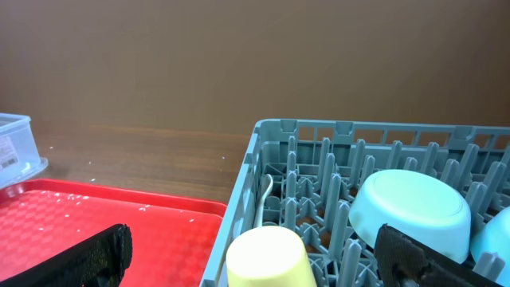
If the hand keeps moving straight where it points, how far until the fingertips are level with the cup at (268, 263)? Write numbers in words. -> Five centimetres.
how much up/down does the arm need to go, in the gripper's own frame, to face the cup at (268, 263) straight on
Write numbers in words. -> Down: seven centimetres.
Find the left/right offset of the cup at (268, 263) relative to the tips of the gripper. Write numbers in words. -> Right: one centimetre.
